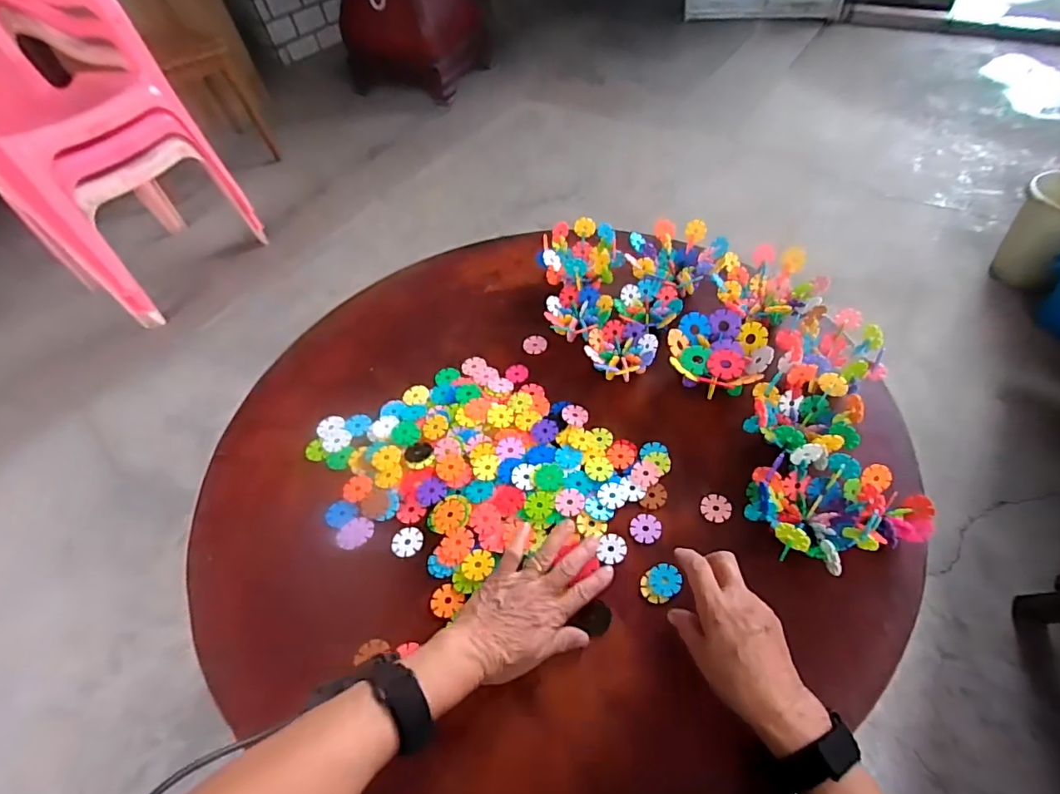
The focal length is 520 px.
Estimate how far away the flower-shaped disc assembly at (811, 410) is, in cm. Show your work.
Endpoints: (744, 422), (861, 422)
Actual size ~ 13.1 cm
Size in the image = 861 - 744 = 117 px
Depth = focal length * actual size / size in the image = 520 * 13.1 / 117 = 58.2 cm
